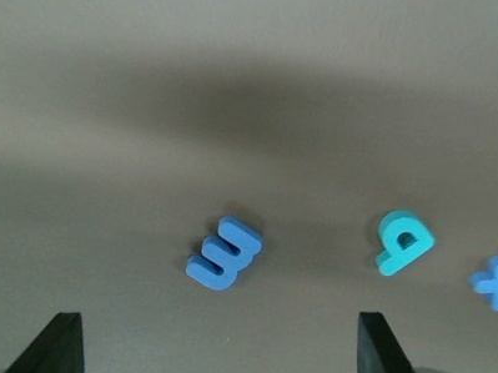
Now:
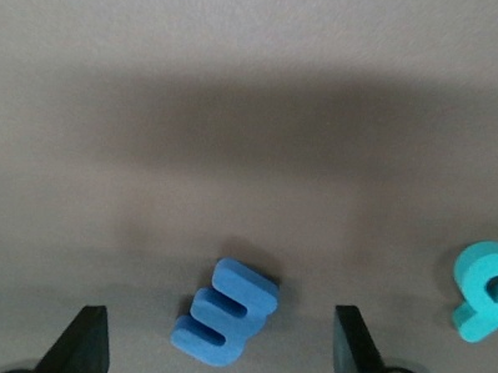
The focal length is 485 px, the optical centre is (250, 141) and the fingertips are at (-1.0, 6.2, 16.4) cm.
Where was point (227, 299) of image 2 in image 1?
[228, 243]
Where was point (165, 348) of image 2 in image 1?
[180, 277]
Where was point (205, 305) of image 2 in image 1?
[211, 247]
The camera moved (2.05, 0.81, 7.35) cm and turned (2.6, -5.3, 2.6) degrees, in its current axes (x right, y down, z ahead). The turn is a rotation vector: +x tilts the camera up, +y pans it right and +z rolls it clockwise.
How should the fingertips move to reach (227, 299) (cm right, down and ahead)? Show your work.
Same point in image 1: (228, 243)
Lens distortion: small
Corrected for the turn = (228, 243) rotated by (-2.6, 5.3, -2.6) degrees = (278, 266)
Parallax in x = 278 - 227 = 51 px
Pixels from centre = 278 - 250 = 28 px
Depth = (focal length * move right - pixels from centre * move ahead) / parallax = (485 * 2.05 - 28 * 7.35) / 51 = (994.25 - 205.8) / 51 = 788.45 / 51 = 15.5 cm
Right of the camera = (x - centre x) * depth / focal length = (227 - 250) * 15.5 / 485 = -0.7 cm
Down from the camera = (y - centre y) * depth / focal length = (299 - 141) * 15.5 / 485 = 5.0 cm
From the fingertips = (right, down, depth) - fingertips = (-0.7, 5.0, 15.5) - (-1.0, 6.2, 16.4) = (0.3, -1.2, -0.9) cm
Would the fingertips close on that exact spot? maybe
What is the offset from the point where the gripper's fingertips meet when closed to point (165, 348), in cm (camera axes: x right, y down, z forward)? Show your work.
Same point in image 1: (180, 277)
Lens distortion: small
Corrected for the turn = (180, 277) rotated by (-2.6, 5.3, -2.6) degrees = (231, 302)
Parallax in x = 231 - 165 = 66 px
Pixels from centre = 231 - 250 = -19 px
Depth = (focal length * move right - pixels from centre * move ahead) / parallax = (485 * 2.05 - (-19) * 7.35) / 66 = (994.25 - (-139.65)) / 66 = 1133.9 / 66 = 17.2 cm
Right of the camera = (x - centre x) * depth / focal length = (165 - 250) * 17.2 / 485 = -3.0 cm
Down from the camera = (y - centre y) * depth / focal length = (348 - 141) * 17.2 / 485 = 7.3 cm
From the fingertips = (right, down, depth) - fingertips = (-3.0, 7.3, 17.2) - (-1.0, 6.2, 16.4) = (-2.0, 1.1, 0.8) cm
Would the fingertips close on that exact spot? maybe
